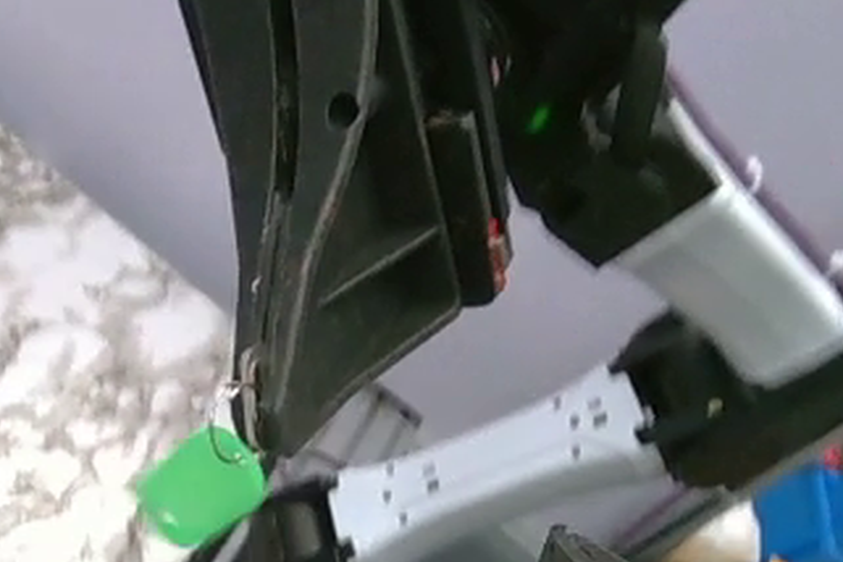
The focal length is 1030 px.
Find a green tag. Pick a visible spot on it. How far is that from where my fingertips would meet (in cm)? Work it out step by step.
Where the fingertips would meet: pixel (246, 560), depth ≈ 14.9 cm
Green tag: pixel (206, 489), depth ≈ 22.9 cm
Forward = object depth − fingertip depth = 22.9 − 14.9 = 8.0 cm
Right of the fingertips ≈ -1.2 cm
Down from the fingertips ≈ -0.6 cm
Straight-line distance = √(forward² + right² + down²) = √(8.0² + (-1.2)² + (-0.6)²) = 8.1 cm
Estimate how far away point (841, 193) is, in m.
0.703
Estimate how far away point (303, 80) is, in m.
0.248
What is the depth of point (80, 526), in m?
0.730
